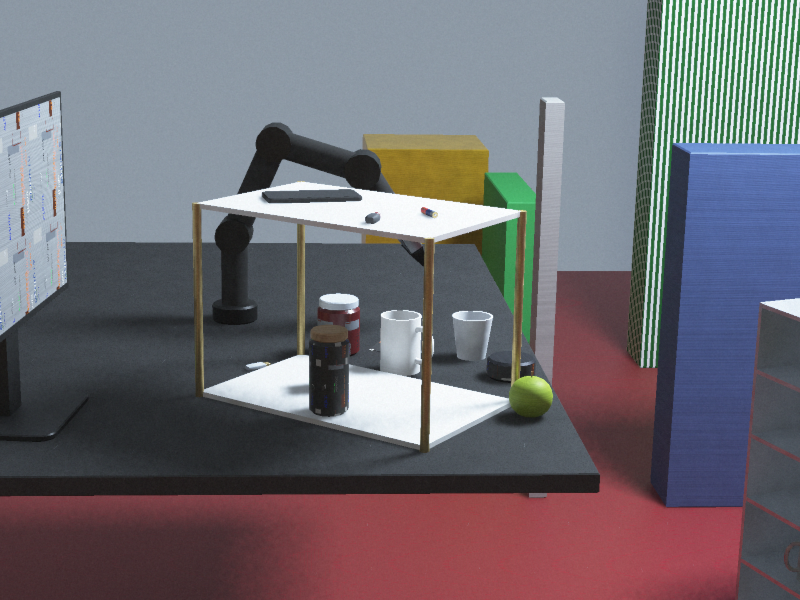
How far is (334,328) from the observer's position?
2227 millimetres

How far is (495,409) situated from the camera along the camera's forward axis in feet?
7.485

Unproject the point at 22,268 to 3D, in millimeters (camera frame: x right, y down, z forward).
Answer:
(-585, -49, 2205)

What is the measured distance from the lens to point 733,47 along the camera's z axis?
517.0 cm

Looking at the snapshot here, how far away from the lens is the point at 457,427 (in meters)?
2.193

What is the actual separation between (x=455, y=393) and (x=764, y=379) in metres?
1.179

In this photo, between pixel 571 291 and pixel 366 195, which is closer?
pixel 366 195

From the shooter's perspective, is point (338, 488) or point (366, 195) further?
point (366, 195)

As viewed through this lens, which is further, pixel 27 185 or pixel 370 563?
pixel 370 563

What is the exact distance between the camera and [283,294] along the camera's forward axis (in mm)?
3031

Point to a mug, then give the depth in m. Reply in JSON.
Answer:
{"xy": [401, 342], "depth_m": 2.462}

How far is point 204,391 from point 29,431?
0.317m

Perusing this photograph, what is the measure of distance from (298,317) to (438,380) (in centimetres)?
28.5

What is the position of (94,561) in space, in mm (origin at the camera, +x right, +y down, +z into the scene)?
(-789, 676, 3674)

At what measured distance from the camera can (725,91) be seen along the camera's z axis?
5207 mm

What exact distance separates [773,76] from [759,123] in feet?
0.580

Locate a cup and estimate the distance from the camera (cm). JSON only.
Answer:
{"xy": [472, 334], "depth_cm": 255.5}

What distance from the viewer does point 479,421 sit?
224.1 cm

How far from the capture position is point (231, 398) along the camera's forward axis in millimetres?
2311
